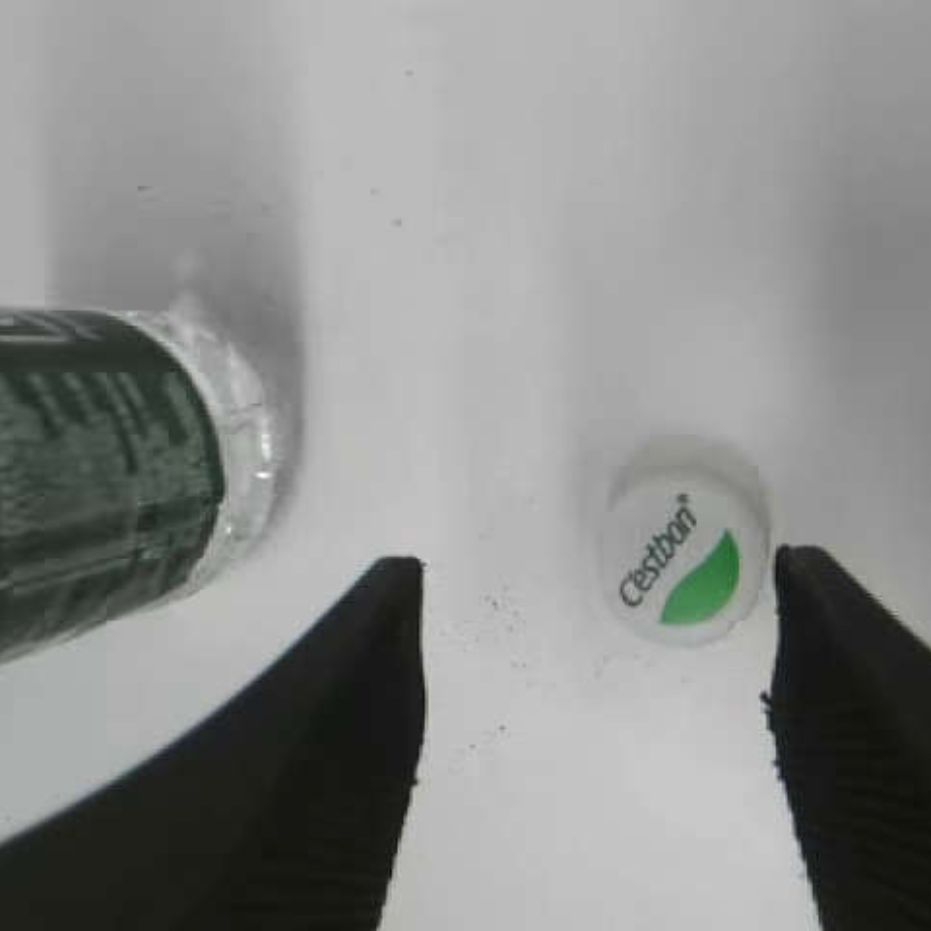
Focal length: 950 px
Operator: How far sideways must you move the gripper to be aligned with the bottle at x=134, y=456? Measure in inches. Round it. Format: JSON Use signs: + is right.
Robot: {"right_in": -3}
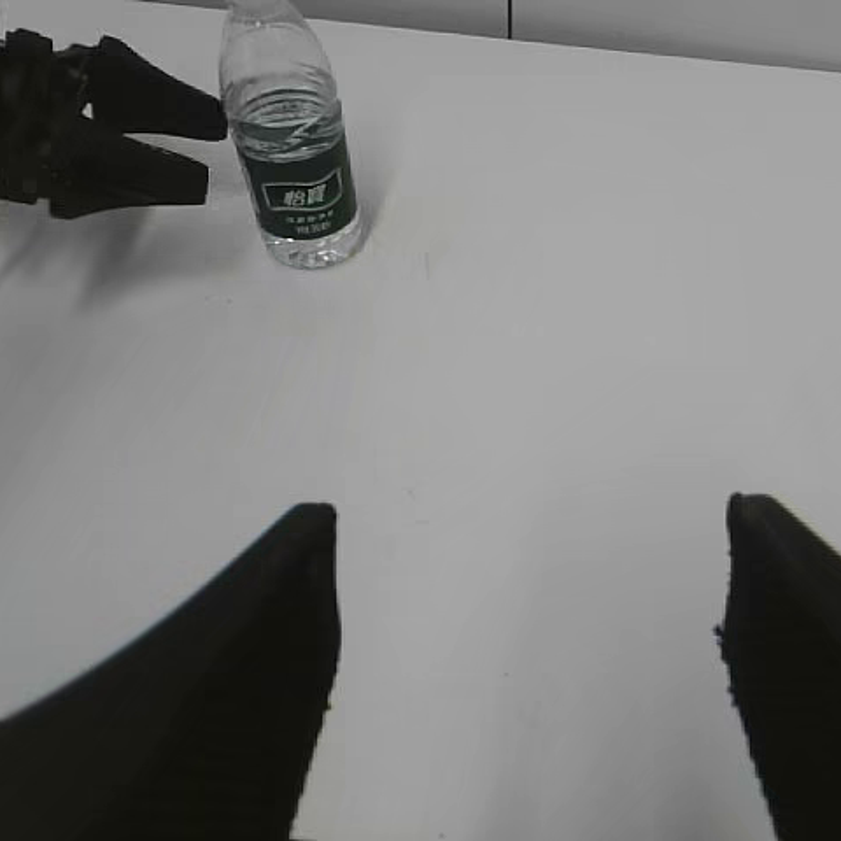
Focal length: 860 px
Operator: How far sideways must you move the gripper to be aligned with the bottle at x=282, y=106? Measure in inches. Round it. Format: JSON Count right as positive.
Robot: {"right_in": -5}
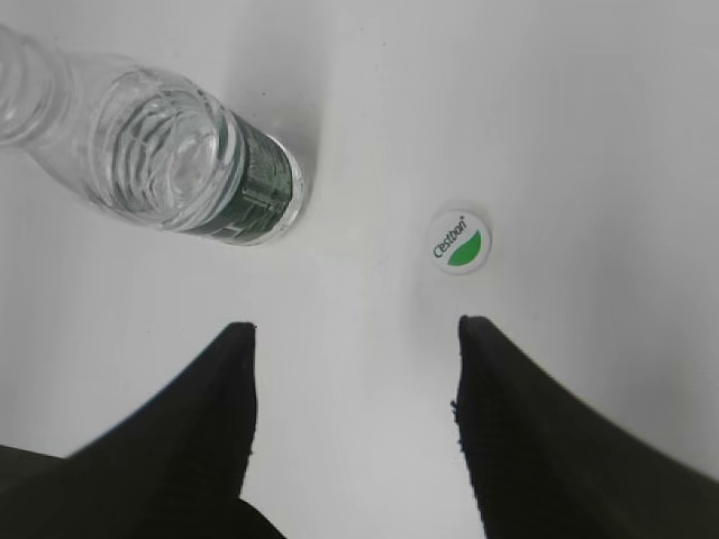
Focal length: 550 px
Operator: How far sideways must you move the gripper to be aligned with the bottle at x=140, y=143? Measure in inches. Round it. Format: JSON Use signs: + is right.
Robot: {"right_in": -3}
